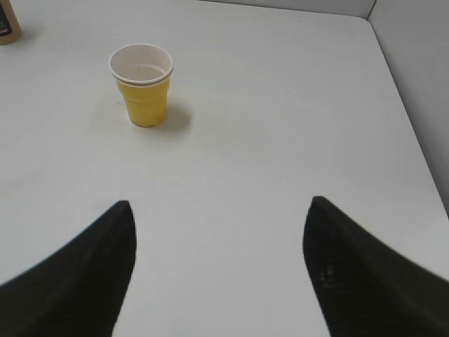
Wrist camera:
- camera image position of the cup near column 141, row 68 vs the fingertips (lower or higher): higher
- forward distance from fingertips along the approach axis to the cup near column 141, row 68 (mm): 326
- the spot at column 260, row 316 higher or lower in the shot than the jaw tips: lower
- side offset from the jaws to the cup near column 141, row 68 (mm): 92 to the left
